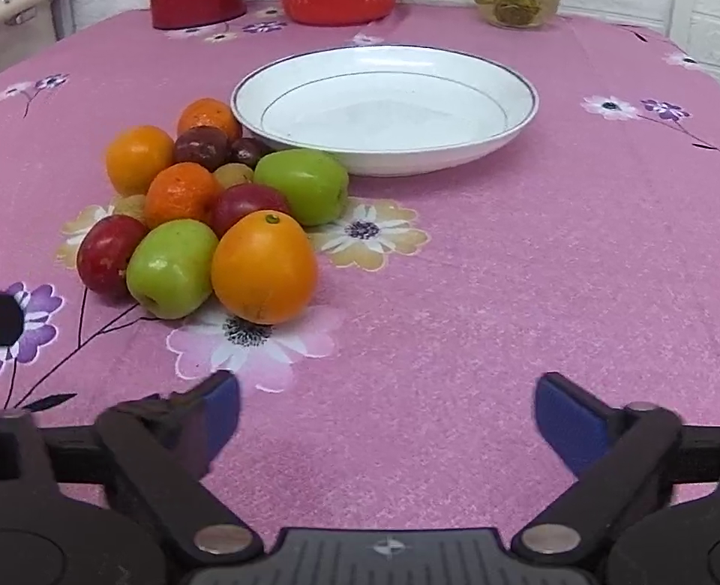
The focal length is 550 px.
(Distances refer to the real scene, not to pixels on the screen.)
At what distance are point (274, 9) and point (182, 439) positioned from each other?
2.397ft

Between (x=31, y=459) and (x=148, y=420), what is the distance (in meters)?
0.03

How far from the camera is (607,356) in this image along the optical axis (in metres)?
0.21

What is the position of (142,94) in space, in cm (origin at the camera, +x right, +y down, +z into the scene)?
(-19.8, -17.4, 45.4)

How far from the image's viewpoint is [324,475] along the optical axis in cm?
17.9

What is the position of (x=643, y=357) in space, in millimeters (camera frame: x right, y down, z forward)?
(116, 29, 208)

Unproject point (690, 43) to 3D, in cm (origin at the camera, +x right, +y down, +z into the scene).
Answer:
(46.9, -34.5, 63.6)

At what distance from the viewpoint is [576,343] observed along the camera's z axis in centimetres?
21.7

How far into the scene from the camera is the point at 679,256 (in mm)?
256

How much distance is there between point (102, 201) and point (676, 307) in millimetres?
320

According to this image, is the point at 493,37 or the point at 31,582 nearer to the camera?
the point at 31,582

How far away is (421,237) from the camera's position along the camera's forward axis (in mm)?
277

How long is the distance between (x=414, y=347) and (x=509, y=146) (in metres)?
0.19

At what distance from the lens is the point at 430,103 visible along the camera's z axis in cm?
38.8

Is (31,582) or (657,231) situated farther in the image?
(657,231)

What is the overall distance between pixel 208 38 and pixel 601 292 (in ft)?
1.79

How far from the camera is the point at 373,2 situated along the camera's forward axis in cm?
58.3

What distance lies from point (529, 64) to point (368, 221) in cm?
30.7

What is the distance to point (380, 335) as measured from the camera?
226mm

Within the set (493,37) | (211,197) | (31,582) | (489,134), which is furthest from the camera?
(493,37)

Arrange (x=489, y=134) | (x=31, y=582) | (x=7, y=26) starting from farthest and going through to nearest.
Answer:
(x=7, y=26)
(x=489, y=134)
(x=31, y=582)

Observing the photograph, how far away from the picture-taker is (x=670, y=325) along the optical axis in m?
0.22

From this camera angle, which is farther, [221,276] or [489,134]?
[489,134]
